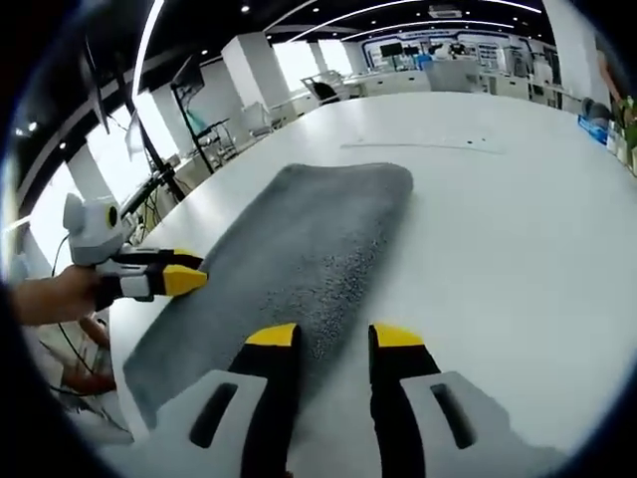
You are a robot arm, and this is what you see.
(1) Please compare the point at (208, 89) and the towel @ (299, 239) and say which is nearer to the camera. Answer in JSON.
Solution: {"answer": "towel @ (299, 239)"}
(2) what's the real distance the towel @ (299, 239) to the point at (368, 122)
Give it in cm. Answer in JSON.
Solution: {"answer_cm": 40.0}
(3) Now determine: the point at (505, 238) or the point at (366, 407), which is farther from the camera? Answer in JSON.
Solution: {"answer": "point at (505, 238)"}
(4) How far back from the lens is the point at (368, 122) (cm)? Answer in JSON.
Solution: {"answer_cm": 45.4}
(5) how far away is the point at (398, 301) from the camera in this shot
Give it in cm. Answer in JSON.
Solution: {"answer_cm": 13.2}
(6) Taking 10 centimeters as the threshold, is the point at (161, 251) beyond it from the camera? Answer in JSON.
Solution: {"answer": true}
